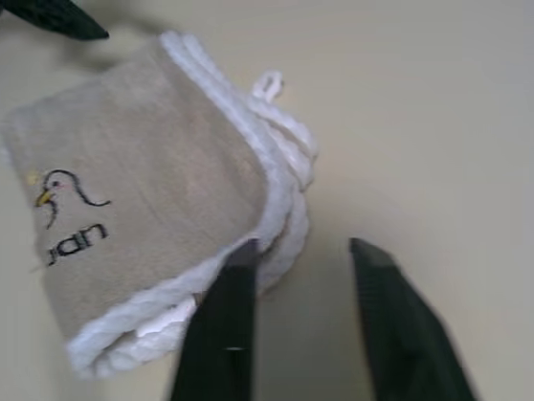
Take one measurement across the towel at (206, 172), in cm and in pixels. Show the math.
Actual size: about 14.0 cm
Edges: (40, 257), (301, 124)
Apparent size = sqrt((301 - 40)^2 + (257 - 124)^2) = 293 px
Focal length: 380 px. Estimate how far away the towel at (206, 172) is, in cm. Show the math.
Distance from the camera = focal length * actual size / apparent size = 380 * 14.0 / 293 = 18.2 cm
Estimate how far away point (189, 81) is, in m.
0.22
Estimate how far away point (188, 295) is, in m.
0.16
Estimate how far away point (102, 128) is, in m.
0.21
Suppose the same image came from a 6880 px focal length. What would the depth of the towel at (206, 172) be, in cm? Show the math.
Distance from the camera = focal length * actual size / apparent size = 6880 * 14.0 / 293 = 328.7 cm
